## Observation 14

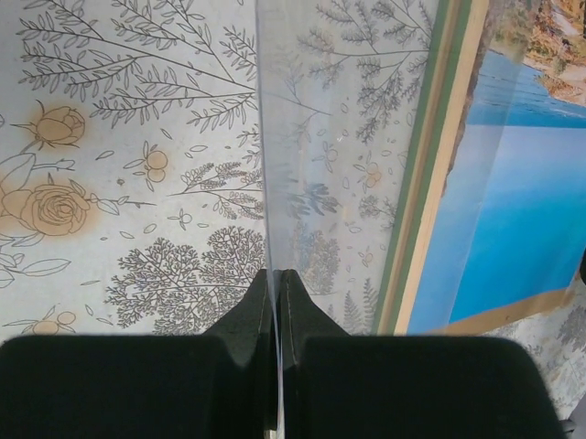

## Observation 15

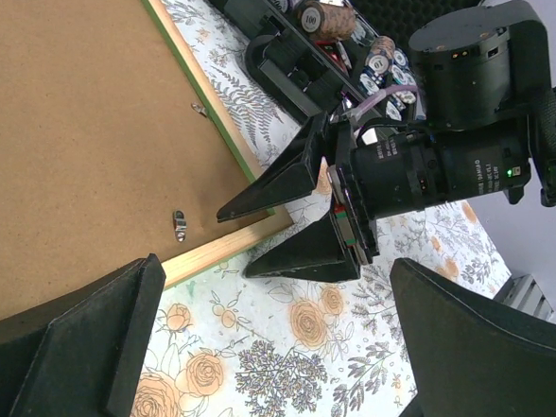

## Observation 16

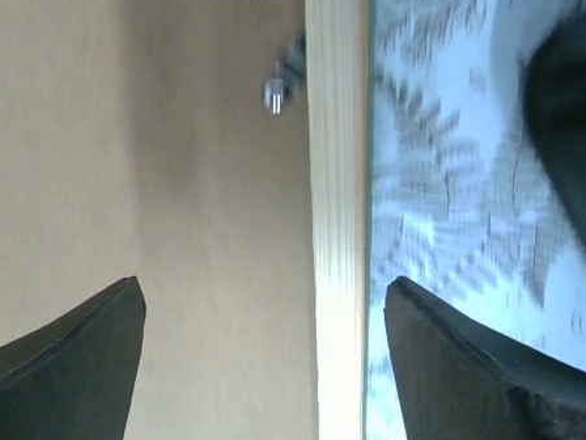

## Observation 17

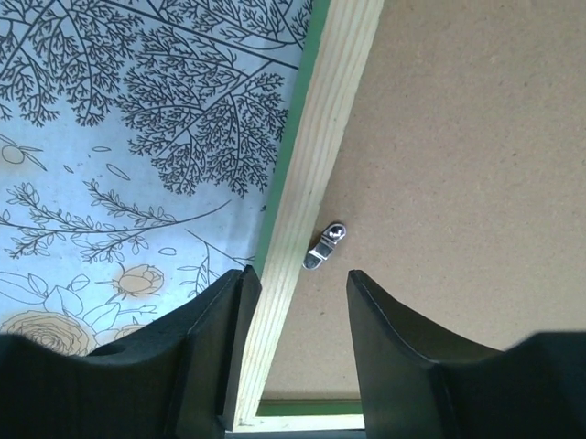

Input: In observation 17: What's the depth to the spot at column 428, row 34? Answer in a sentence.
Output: It's about 4.9 inches away.
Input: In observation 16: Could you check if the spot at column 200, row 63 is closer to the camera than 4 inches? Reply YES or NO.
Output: NO.
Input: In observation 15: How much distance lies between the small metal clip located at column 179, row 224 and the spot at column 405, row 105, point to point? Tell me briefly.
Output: approx 16.8 inches
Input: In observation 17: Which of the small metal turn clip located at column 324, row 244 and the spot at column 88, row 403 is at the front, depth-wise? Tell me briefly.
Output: The spot at column 88, row 403, I think.
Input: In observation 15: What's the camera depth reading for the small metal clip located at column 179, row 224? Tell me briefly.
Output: Estimated at 11.3 inches.
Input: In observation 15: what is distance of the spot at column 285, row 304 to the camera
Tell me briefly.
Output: 12.9 inches.
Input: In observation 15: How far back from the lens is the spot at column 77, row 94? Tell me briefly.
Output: Roughly 11.3 inches.
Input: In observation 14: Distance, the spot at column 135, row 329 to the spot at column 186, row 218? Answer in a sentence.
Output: I'd say 2.9 inches.
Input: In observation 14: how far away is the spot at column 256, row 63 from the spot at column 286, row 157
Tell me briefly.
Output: Estimated: 2.2 inches.
